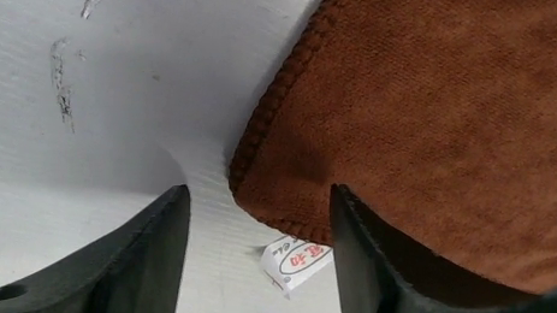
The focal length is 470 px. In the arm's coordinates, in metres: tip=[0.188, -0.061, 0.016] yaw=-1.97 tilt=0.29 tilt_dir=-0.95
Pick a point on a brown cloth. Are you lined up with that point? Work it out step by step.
Brown cloth: at (473, 80)
Spot straight below the gripper: (259, 182)
Gap right in the image ≈ 0.068 m
Gap up in the image ≈ 0.032 m
Image right, in the arm's axes = (cos(yaw), sin(yaw)) = (cos(-1.97), sin(-1.97)) = (-0.389, -0.921)
Image up, in the arm's axes = (-sin(yaw), cos(yaw)) = (0.921, -0.389)
Move = gap right * image right + gap up * image up = 0.068 * (-0.389, -0.921) + 0.032 * (0.921, -0.389) = (0.003, -0.075) m
Target = tip + move = (0.188, -0.061) + (0.003, -0.075) = (0.191, -0.136) m
Length of the move = sqrt(0.003^2 + (-0.075)^2) = 0.075 m
Lined up (within 0.02 m)? 0.075 >= 0.02, so no
